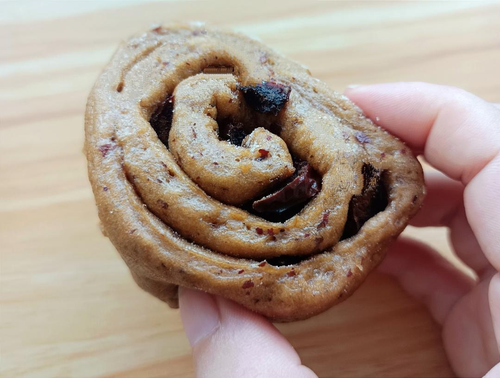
Please report the distance between the lens and the swirled bread roll. Measure in inches. No need to be exact. -> 6 inches.
Please report the distance between the lens and the spot at pixel (228, 279). Measure in inches. No need to be exact. -> 6 inches.
Please report the distance between the lens and the dried jujube chunk near (366, 200). Measure in inches. No need to be exact. -> 6 inches.
Please report the distance between the lens and the spot at pixel (446, 224). Measure in inches. No need to be exact. -> 8 inches.
